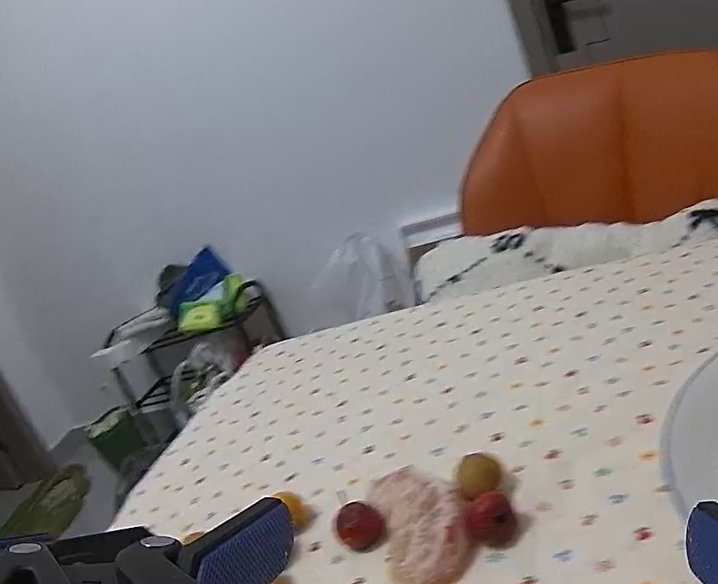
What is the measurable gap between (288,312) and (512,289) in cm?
159.2

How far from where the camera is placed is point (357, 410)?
1.475ft

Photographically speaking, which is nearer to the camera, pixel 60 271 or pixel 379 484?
pixel 379 484

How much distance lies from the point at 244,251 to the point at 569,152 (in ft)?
4.570

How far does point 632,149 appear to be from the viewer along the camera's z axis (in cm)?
78.8

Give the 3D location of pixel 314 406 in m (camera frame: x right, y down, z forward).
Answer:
(-0.036, 0.089, 0.482)

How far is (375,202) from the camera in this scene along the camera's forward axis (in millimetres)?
1866

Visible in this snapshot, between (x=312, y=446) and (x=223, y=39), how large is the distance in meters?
1.683

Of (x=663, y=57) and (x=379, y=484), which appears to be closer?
(x=379, y=484)

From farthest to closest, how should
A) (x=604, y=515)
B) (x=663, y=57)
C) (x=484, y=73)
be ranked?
(x=484, y=73) → (x=663, y=57) → (x=604, y=515)

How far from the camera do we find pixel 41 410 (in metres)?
2.585

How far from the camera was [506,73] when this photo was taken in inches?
63.35

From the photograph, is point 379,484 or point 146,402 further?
point 146,402

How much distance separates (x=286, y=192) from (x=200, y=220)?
1.135ft

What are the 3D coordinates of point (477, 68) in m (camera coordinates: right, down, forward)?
(0.306, -0.630, 1.625)

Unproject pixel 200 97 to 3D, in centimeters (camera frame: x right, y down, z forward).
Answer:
(-52.7, -62.6, 188.5)

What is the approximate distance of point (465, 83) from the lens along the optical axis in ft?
5.423

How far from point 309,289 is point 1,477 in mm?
1949

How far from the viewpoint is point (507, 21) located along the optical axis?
1548mm

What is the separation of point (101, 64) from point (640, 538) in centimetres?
219.9

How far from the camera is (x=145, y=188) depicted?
207.1 cm

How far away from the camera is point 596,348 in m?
0.398

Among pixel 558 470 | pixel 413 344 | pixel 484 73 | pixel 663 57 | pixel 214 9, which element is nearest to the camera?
pixel 558 470
